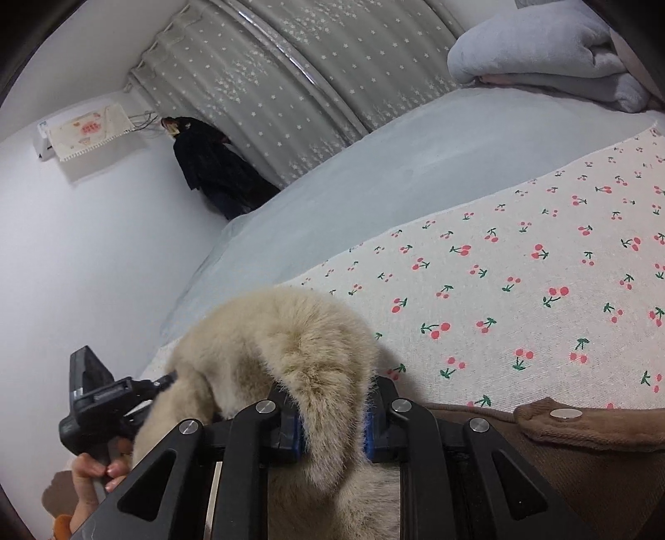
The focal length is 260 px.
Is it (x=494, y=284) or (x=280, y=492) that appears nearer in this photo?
(x=280, y=492)

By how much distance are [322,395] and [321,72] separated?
2.06 m

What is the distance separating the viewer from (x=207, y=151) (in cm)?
168.6

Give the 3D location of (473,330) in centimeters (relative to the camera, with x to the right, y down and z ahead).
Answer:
(8.1, 2.5, 13.1)

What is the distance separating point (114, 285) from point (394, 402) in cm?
192.7

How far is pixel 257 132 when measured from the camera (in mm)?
1679

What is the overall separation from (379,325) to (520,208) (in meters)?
0.16

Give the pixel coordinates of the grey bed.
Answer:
(416, 166)

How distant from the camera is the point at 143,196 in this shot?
1.50 meters

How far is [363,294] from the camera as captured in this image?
222 mm

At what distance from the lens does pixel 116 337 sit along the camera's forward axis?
47.25 inches

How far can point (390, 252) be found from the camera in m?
0.24

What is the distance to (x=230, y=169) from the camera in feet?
5.98

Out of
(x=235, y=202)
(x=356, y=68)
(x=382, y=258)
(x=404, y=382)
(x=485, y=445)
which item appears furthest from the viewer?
(x=235, y=202)

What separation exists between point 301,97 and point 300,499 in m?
2.07

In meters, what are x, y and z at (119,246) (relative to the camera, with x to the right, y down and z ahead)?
(-1.533, -0.294, 1.327)

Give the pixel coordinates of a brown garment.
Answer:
(582, 432)

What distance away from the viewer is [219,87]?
1.42 metres

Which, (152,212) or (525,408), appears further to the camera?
(152,212)
